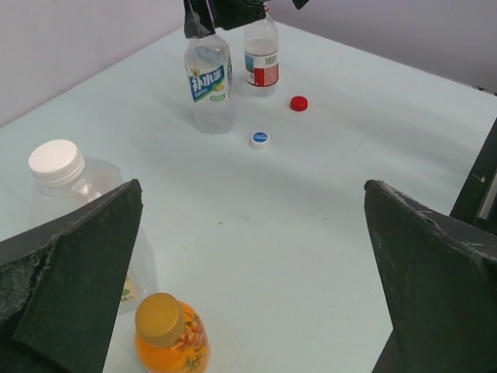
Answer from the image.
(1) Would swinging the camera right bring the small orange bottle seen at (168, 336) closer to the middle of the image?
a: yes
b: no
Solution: b
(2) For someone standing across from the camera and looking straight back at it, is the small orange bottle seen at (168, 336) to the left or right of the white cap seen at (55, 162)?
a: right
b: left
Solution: b
